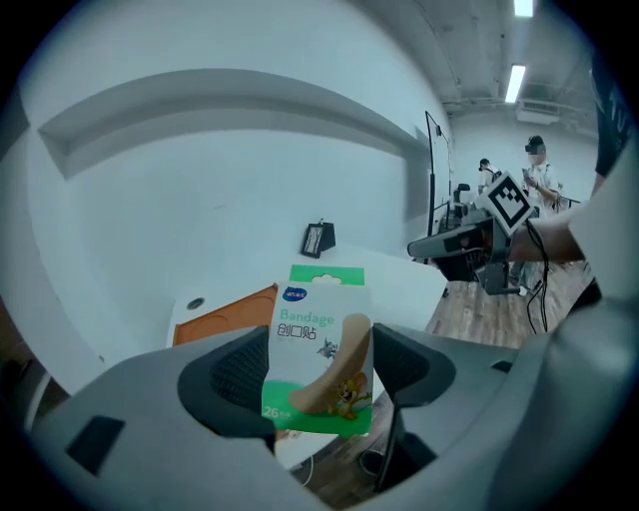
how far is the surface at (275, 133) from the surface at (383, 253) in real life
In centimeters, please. 133 cm
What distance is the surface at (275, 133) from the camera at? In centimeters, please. 58 cm
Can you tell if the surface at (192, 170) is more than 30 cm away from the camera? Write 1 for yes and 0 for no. 1
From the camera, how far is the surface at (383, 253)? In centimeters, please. 144 cm
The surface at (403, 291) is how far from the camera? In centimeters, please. 42 cm
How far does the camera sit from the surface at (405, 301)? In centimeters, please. 38 cm
